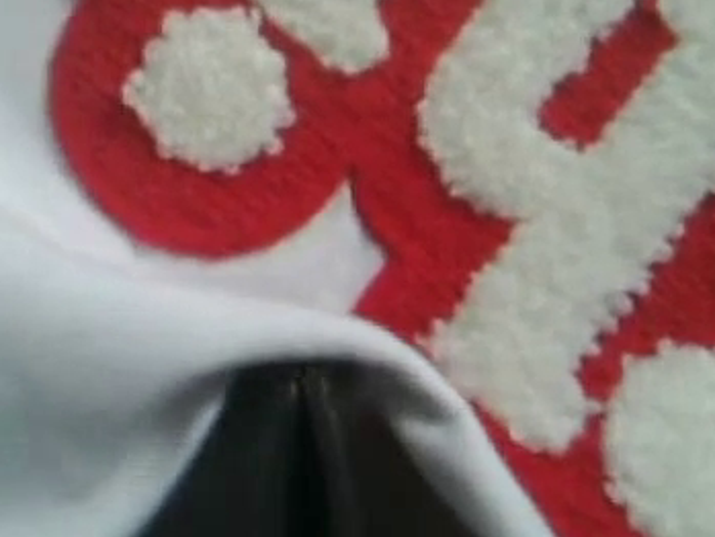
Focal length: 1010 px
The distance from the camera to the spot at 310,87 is 130 mm.
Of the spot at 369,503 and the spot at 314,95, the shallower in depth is the spot at 369,503.
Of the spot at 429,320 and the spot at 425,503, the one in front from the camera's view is the spot at 425,503.
